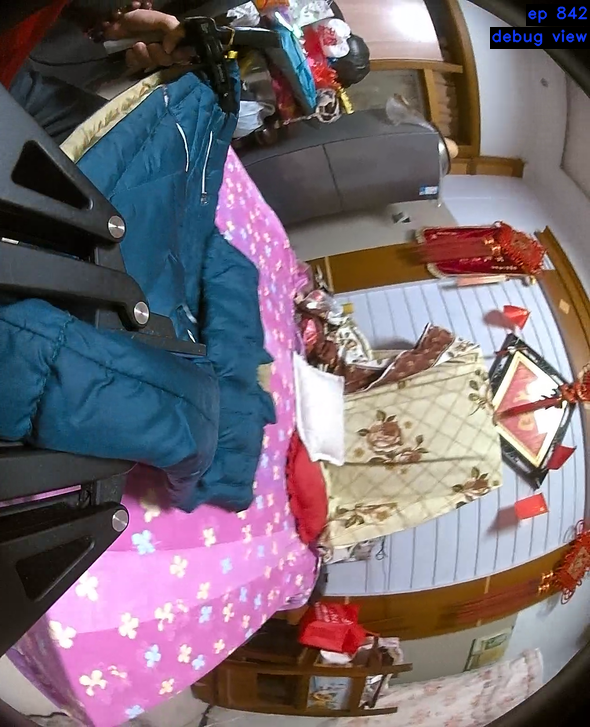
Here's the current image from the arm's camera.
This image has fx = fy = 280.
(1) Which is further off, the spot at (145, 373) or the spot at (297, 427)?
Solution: spot at (297, 427)
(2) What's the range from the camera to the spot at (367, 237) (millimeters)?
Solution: 1824
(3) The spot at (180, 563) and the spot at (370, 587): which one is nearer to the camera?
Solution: spot at (180, 563)
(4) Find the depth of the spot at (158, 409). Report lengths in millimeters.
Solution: 79
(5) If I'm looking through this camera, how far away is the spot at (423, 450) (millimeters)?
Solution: 1116
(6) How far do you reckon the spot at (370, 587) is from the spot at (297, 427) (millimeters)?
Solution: 1001
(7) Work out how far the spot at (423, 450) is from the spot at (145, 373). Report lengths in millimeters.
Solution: 1342
